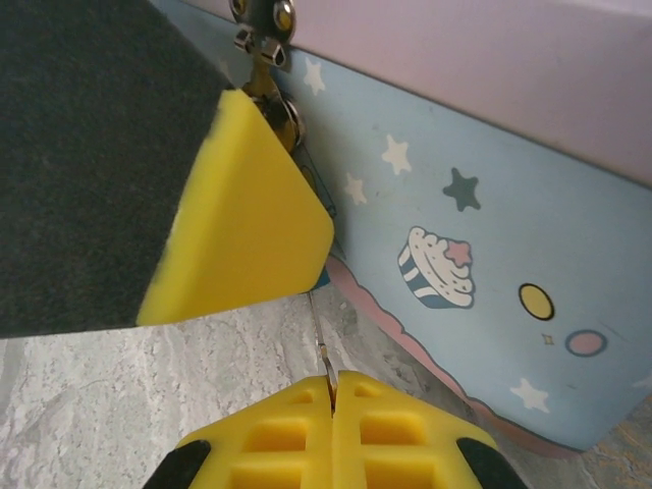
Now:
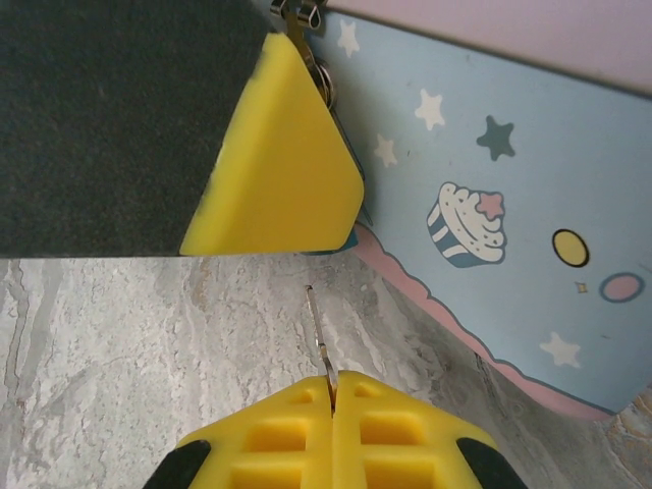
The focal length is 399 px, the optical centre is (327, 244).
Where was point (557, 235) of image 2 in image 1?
[523, 289]
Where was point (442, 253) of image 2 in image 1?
[414, 292]
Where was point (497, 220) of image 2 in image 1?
[465, 268]
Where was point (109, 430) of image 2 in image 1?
[87, 457]
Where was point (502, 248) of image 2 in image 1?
[471, 294]
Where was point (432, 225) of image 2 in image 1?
[403, 265]
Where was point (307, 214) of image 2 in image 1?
[273, 264]
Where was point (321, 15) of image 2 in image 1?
[286, 53]
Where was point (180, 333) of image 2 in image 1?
[159, 354]
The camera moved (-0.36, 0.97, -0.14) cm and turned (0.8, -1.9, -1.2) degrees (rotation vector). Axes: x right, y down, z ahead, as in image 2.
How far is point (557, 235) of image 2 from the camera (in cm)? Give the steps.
Match in image 1: (523, 289)
Lens distortion: small
With the camera's turn undone = (523, 289) rotated by (-0.8, 1.9, 1.2) degrees = (539, 300)
Disparity in y = 300 - 235 = 65 px
Pixels from centre = 300 - 244 = 56 px
Depth = (focal length * move down - pixels from centre * move ahead) / disparity = (399 * 0.97 - 56 * (-0.14)) / 65 = (387.03 - (-7.84)) / 65 = 394.87 / 65 = 6.1 cm
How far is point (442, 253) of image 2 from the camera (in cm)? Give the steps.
Match in image 1: (414, 292)
Lens distortion: small
With the camera's turn undone = (414, 292) rotated by (-0.8, 1.9, 1.2) degrees = (427, 300)
Disparity in y = 300 - 253 = 47 px
Pixels from centre = 300 - 244 = 56 px
Depth = (focal length * move down - pixels from centre * move ahead) / disparity = (399 * 0.97 - 56 * (-0.14)) / 47 = (387.03 - (-7.84)) / 47 = 394.87 / 47 = 8.4 cm
